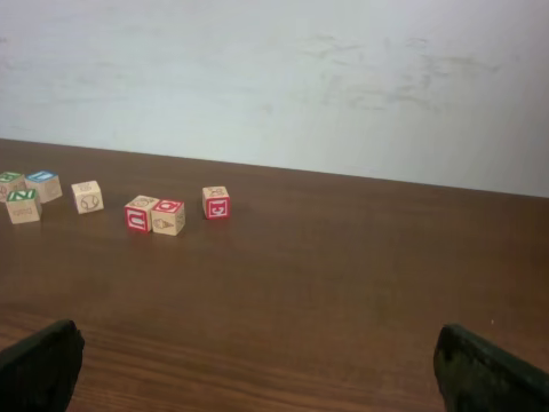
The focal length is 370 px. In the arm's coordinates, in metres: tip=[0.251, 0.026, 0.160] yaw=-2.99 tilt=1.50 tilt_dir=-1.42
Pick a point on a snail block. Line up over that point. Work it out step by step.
Snail block: at (88, 193)
Going straight down, the gripper lands: below the picture
Error right in the picture ≈ -0.207 m
Error up in the picture ≈ 0.343 m
Picture right, in the arm's axes = (cos(yaw), sin(yaw)) = (cos(-2.99), sin(-2.99)) = (-0.989, -0.151)
Picture up, in the arm's axes = (-sin(yaw), cos(yaw)) = (0.151, -0.989)
Move = error right * picture right + error up * picture up = -0.207 * (-0.989, -0.151) + 0.343 * (0.151, -0.989) = (0.257, -0.308) m
Goal = tip + move = (0.251, 0.026) + (0.257, -0.308) = (0.508, -0.282) m
Distance to move = sqrt(0.257^2 + (-0.308)^2) = 0.401 m
Lined up before the move (within 0.02 m)? 0.401 >= 0.02, so no
